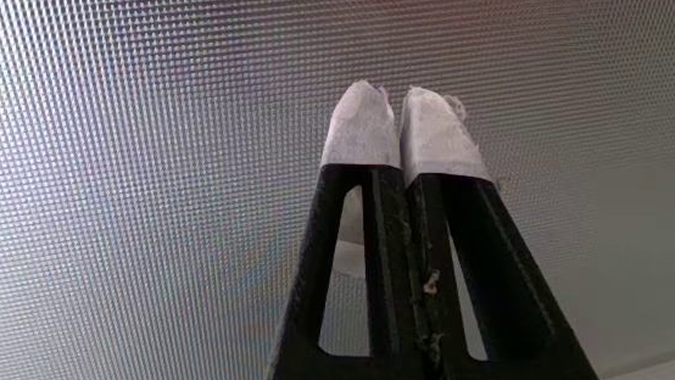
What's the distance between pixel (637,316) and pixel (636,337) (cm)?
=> About 2.3 centimetres, straight-line.
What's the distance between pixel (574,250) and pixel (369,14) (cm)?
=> About 15.7 centimetres, straight-line.
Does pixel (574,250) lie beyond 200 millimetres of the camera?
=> yes
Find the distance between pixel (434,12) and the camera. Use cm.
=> About 30.5 centimetres.
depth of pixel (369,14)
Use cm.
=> Estimated at 29.7 centimetres.
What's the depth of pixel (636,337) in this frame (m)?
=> I'd say 0.434 metres.
